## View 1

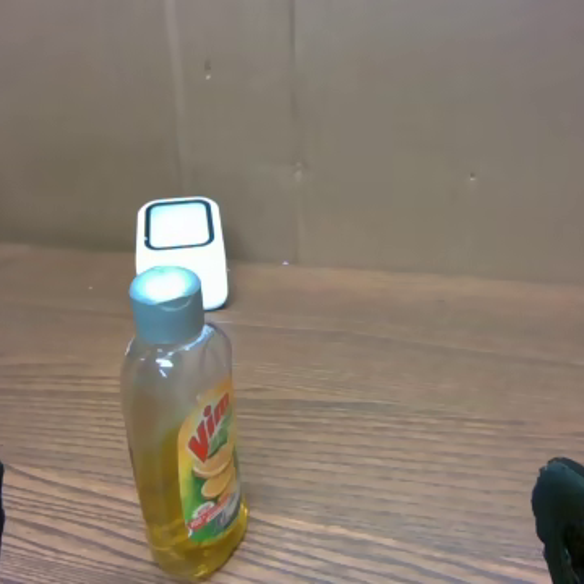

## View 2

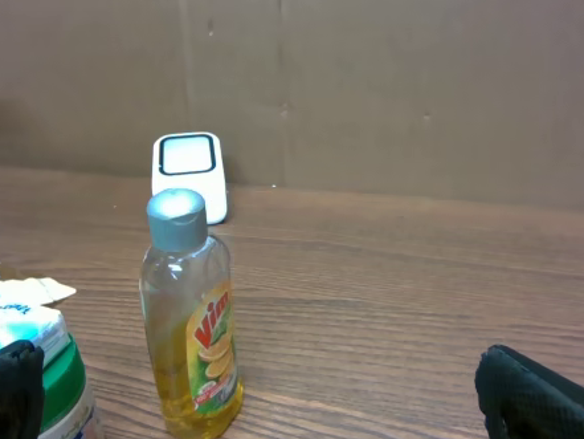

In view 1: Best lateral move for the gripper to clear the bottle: right.
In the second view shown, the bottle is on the left.
